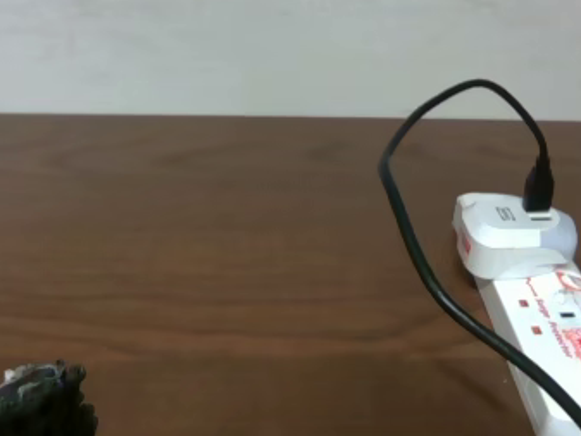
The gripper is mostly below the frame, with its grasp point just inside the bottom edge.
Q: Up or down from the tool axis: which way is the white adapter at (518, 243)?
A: down
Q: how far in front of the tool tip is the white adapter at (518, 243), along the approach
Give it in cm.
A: 22
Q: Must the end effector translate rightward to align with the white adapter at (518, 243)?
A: yes
